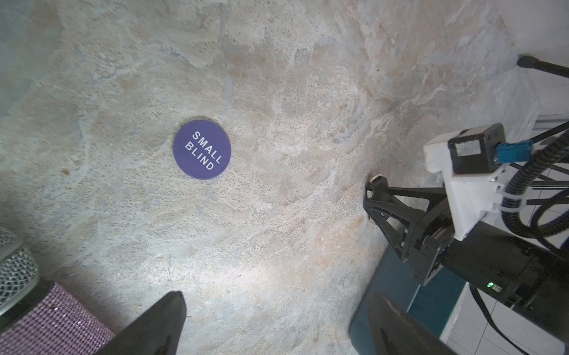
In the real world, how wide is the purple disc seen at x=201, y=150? 4.6 cm
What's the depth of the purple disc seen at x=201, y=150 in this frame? 16.8 cm
